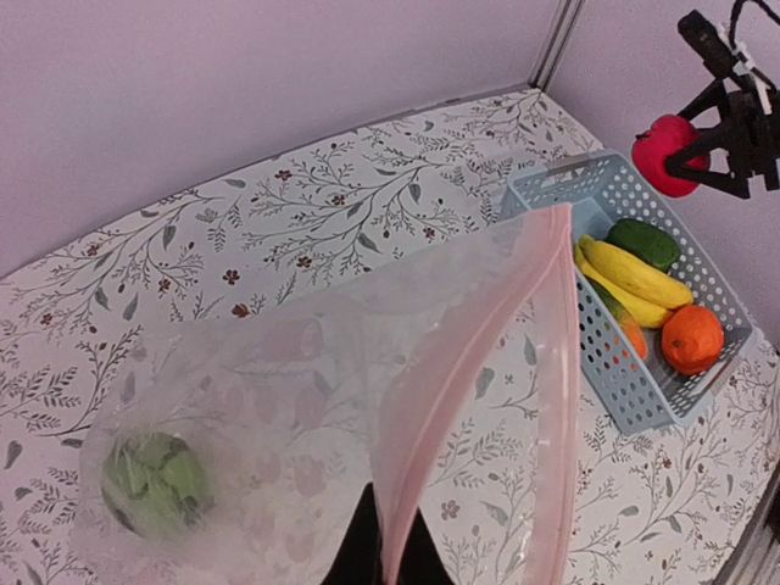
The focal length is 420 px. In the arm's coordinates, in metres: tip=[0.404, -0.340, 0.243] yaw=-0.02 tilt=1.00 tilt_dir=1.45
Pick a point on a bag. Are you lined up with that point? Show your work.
Bag: pixel (239, 438)
Going straight down, the gripper lands at: (343, 508)
Offset right in the image ≈ -0.087 m
Offset up in the image ≈ 0.052 m
Image right, in the arm's axes = (cos(yaw), sin(yaw)) = (cos(-0.02), sin(-0.02)) = (1.000, -0.020)
Image up, in the arm's axes = (-sin(yaw), cos(yaw)) = (0.020, 1.000)
Move = offset right * image right + offset up * image up = -0.087 * (1.000, -0.020) + 0.052 * (0.020, 1.000) = (-0.086, 0.054) m
New position = tip + move = (0.404, -0.340) + (-0.086, 0.054) = (0.318, -0.286) m
Length of the move = sqrt((-0.086)^2 + 0.054^2) = 0.102 m
Lined up (within 0.02 m)? 0.102 >= 0.02, so no
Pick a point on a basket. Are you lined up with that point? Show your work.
Basket: pixel (646, 395)
Going straight down, the gripper lands at: (343, 508)
Offset right in the image ≈ 0.252 m
Offset up in the image ≈ 0.072 m
Image right, in the arm's axes = (cos(yaw), sin(yaw)) = (cos(-0.02), sin(-0.02)) = (1.000, -0.020)
Image up, in the arm's axes = (-sin(yaw), cos(yaw)) = (0.020, 1.000)
Move = offset right * image right + offset up * image up = 0.252 * (1.000, -0.020) + 0.072 * (0.020, 1.000) = (0.253, 0.067) m
New position = tip + move = (0.404, -0.340) + (0.253, 0.067) = (0.657, -0.273) m
Length of the move = sqrt(0.253^2 + 0.067^2) = 0.262 m
Lined up (within 0.02 m)? 0.262 >= 0.02, so no
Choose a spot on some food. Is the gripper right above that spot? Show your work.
Food: pixel (691, 335)
Going straight down, the gripper lands at: (343, 508)
Offset right in the image ≈ 0.347 m
Offset up in the image ≈ 0.134 m
Image right, in the arm's axes = (cos(yaw), sin(yaw)) = (cos(-0.02), sin(-0.02)) = (1.000, -0.020)
Image up, in the arm's axes = (-sin(yaw), cos(yaw)) = (0.020, 1.000)
Move = offset right * image right + offset up * image up = 0.347 * (1.000, -0.020) + 0.134 * (0.020, 1.000) = (0.350, 0.127) m
New position = tip + move = (0.404, -0.340) + (0.350, 0.127) = (0.754, -0.213) m
Length of the move = sqrt(0.350^2 + 0.127^2) = 0.372 m
Lined up (within 0.02 m)? 0.372 >= 0.02, so no
